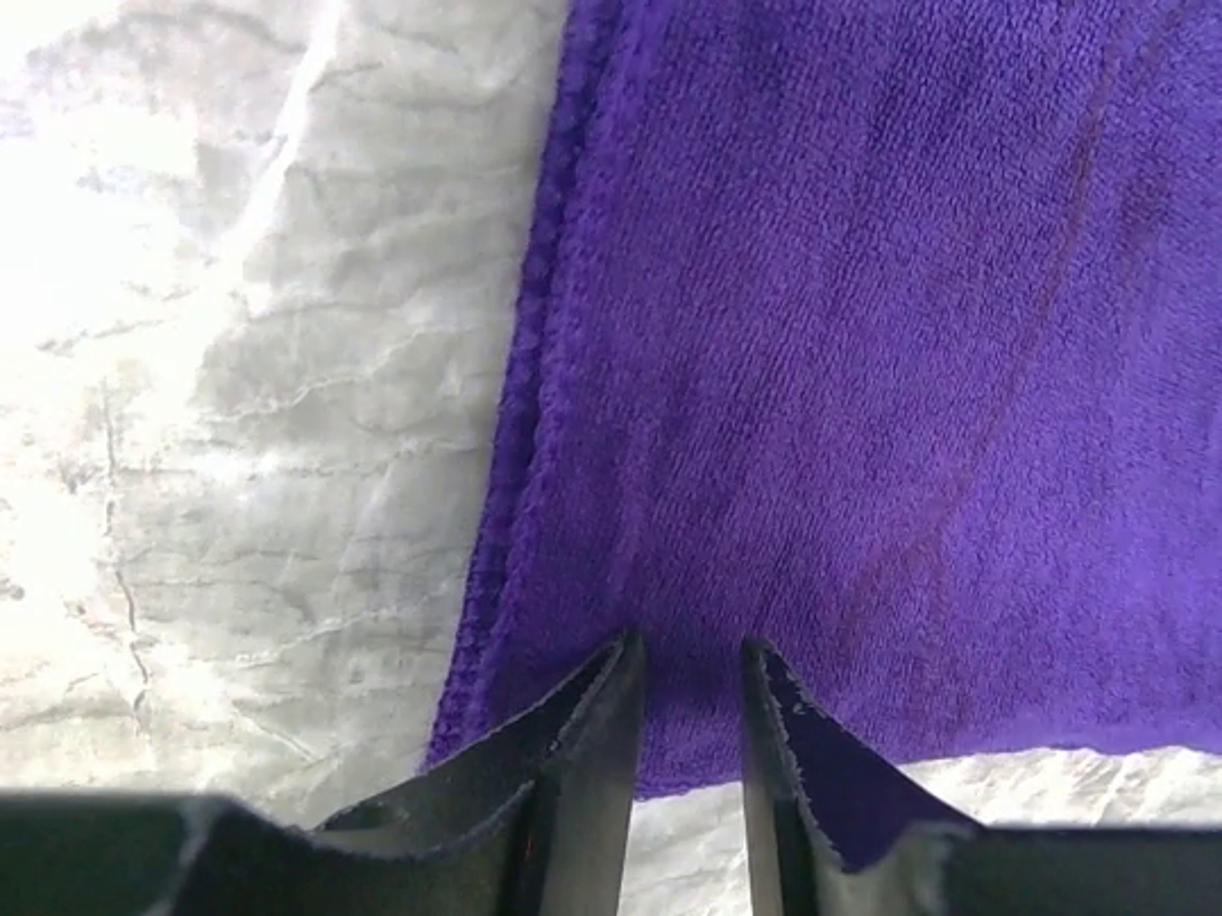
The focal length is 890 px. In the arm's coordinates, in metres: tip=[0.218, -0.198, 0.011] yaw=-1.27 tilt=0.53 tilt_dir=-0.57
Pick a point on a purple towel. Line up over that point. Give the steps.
Purple towel: pixel (982, 348)
Spot straight below the gripper: (684, 651)
Offset right in the image: about 0.052 m
Offset up in the image: about 0.047 m
Image right, in the arm's axes = (cos(yaw), sin(yaw)) = (cos(-1.27), sin(-1.27)) = (0.296, -0.955)
Image up, in the arm's axes = (-sin(yaw), cos(yaw)) = (0.955, 0.296)
Move = offset right * image right + offset up * image up = 0.052 * (0.296, -0.955) + 0.047 * (0.955, 0.296) = (0.060, -0.036) m
Goal = tip + move = (0.218, -0.198) + (0.060, -0.036) = (0.278, -0.234) m
Distance to move = sqrt(0.060^2 + (-0.036)^2) = 0.070 m
Already lined up (within 0.02 m)? 0.070 >= 0.02, so no
